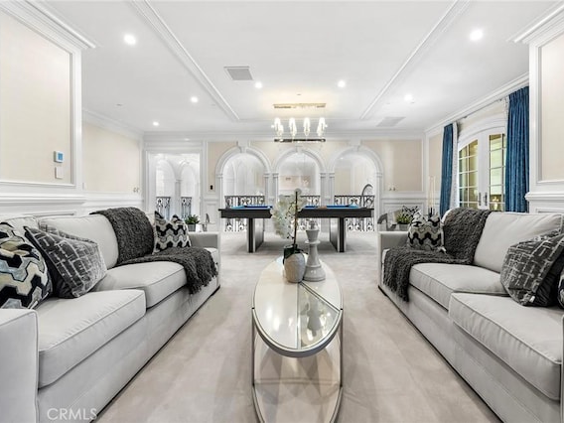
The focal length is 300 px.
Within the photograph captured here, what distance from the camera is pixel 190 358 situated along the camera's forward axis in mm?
1865

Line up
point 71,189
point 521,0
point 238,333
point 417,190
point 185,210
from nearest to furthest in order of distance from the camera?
point 238,333 < point 521,0 < point 71,189 < point 417,190 < point 185,210

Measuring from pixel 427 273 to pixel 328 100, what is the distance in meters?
4.13

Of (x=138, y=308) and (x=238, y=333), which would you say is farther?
(x=238, y=333)

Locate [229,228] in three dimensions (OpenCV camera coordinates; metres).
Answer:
(-1.62, 0.54, 9.46)

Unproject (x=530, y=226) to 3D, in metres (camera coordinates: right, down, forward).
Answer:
(1.66, 0.10, 1.93)

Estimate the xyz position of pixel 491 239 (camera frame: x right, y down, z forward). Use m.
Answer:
(1.64, 0.22, 2.26)

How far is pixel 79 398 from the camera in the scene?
128 centimetres

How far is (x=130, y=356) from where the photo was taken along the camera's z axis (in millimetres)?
1637

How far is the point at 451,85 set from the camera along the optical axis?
463 cm

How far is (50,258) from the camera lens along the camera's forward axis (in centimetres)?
168

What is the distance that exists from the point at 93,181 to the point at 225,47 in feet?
15.1

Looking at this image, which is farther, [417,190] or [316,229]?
[417,190]

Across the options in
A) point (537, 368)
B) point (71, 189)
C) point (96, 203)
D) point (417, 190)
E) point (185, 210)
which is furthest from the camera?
point (185, 210)

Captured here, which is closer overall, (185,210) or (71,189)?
(71,189)

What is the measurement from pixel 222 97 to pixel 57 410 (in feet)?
16.4

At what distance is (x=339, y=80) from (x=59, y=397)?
15.1ft

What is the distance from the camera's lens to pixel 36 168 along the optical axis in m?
3.01

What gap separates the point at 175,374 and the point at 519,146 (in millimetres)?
5169

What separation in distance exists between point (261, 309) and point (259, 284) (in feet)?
1.47

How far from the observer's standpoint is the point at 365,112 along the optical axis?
612 cm

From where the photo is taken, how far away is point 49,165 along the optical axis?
3.15m

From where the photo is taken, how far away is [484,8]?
2.75 m
